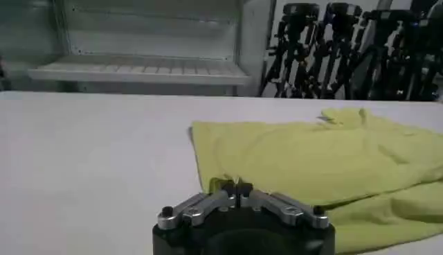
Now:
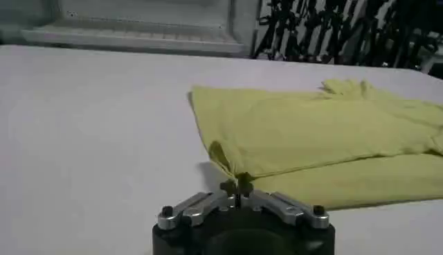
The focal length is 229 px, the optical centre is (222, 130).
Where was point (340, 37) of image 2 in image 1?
[349, 65]
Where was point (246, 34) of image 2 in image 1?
[254, 66]
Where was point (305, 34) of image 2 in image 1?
[314, 64]
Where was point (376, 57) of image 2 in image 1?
[389, 84]
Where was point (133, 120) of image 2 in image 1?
[133, 192]
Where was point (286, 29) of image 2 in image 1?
[294, 60]
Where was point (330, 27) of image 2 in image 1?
[339, 56]
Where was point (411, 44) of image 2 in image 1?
[424, 69]
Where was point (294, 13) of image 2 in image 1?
[302, 44]
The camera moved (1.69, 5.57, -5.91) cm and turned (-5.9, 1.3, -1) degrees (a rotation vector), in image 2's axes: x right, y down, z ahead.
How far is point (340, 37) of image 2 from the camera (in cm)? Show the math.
In image 1: (349, 65)
Lens distortion: small
With the camera's turn undone = (349, 65) rotated by (5.9, -1.3, 1) degrees = (348, 42)
Shift in x = 348 − 340 = 8 px, too small to triangulate
Depth by eye ≈ 145.8 cm
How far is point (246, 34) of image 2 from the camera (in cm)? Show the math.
In image 1: (254, 66)
Lens distortion: small
With the camera's turn undone = (254, 66) rotated by (5.9, -1.3, 1) degrees = (251, 41)
Shift in y = 41 − 34 = 7 px, too small to triangulate
Depth by eye ≈ 104.1 cm
